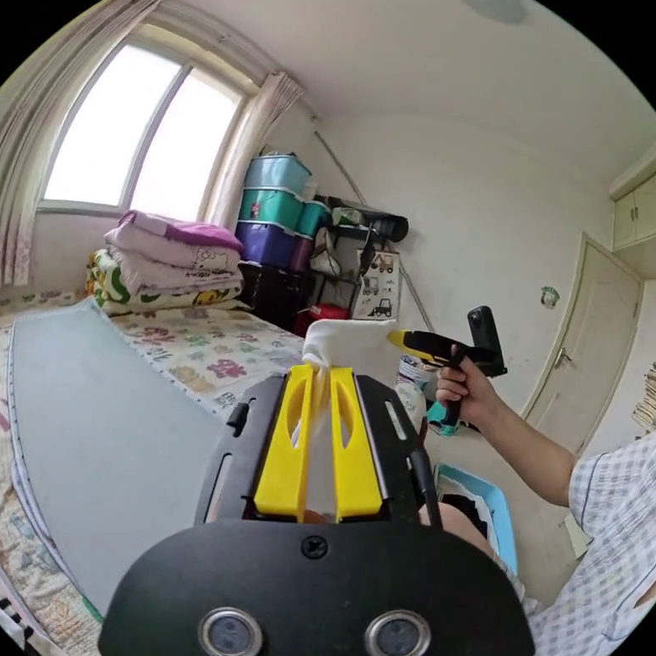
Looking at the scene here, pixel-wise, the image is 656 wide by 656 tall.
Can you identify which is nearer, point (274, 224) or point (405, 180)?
point (274, 224)

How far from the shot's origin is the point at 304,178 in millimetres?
2271

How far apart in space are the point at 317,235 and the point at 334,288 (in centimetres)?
67.1

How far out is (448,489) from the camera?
996mm

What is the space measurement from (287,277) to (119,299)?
5.383 ft

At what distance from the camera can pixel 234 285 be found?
1757 mm

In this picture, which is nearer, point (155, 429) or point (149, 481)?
point (149, 481)

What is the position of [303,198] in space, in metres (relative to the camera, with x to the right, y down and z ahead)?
(-0.252, -1.395, 2.335)

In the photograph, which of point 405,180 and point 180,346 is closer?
point 180,346

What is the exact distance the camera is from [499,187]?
6.521 feet

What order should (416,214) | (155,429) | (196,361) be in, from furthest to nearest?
(416,214) > (196,361) > (155,429)

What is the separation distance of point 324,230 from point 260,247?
751mm

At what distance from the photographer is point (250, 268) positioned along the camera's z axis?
6.863 ft

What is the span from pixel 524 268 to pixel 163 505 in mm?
3108

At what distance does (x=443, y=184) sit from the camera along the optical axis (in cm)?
225.9

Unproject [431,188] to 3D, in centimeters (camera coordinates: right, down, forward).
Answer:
(117.2, -161.3, 232.2)

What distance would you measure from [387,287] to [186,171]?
261.9 cm

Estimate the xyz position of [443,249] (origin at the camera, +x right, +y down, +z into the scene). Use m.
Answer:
(1.252, -0.883, 2.354)

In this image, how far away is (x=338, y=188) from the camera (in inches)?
109.66

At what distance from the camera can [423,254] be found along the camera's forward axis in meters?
2.459

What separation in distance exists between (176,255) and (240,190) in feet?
4.318

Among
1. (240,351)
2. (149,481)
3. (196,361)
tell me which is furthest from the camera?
(240,351)

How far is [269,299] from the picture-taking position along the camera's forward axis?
2306mm
